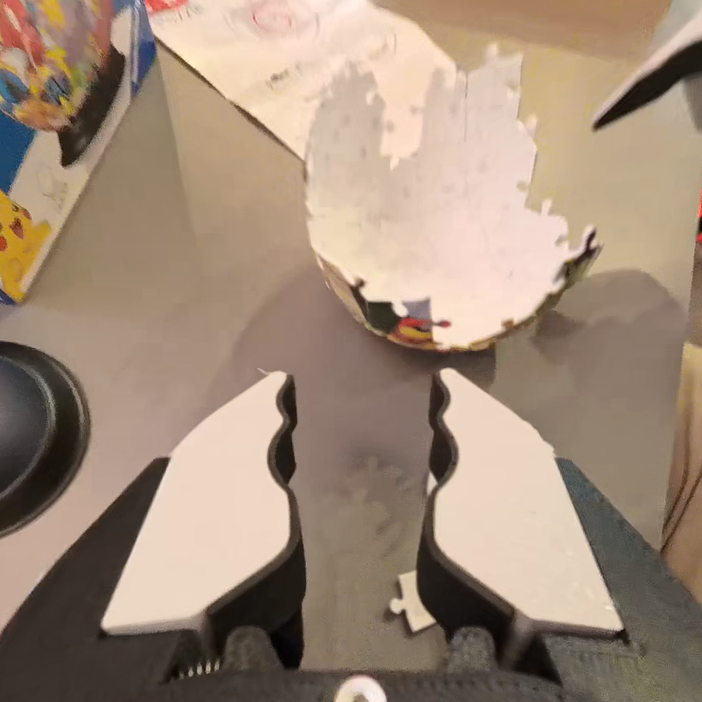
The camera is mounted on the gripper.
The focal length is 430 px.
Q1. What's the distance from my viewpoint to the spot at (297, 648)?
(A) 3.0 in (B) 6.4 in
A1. B

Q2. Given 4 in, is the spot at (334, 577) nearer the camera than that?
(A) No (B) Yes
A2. A

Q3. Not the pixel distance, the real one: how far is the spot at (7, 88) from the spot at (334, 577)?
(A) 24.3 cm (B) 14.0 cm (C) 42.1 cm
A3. A

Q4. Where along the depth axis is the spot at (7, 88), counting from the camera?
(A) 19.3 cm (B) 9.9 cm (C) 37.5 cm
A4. A

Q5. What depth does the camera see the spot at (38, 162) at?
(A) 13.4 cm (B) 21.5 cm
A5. B

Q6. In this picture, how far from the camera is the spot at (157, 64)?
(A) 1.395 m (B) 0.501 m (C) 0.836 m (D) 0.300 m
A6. D

